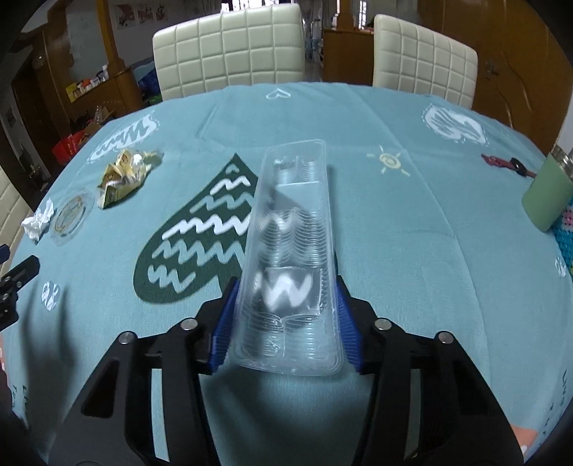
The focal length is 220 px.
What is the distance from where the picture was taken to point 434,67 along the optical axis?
0.407m

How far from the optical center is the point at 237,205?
0.576 ft

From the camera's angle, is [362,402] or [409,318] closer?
[362,402]

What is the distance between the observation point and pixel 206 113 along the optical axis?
30.4 centimetres

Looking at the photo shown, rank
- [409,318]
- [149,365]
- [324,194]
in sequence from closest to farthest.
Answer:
[149,365] → [409,318] → [324,194]

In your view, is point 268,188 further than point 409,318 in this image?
Yes

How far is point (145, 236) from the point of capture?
161 mm

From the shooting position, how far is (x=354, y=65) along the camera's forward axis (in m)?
1.317

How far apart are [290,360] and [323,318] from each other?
0.099ft

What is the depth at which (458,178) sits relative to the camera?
0.629ft

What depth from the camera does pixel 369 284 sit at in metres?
0.130

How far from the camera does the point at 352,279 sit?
133 mm

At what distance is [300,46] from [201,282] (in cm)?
54.5

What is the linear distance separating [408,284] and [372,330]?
0.237ft

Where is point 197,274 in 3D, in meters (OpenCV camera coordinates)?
(-0.060, 0.030, 0.140)

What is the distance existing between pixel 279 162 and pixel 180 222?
0.329 ft

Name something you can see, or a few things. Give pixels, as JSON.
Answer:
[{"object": "clear plastic tray", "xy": [291, 251]}, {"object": "green cup", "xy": [547, 194]}]

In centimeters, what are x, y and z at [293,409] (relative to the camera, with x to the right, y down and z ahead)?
(0.4, 9.5, 8.8)
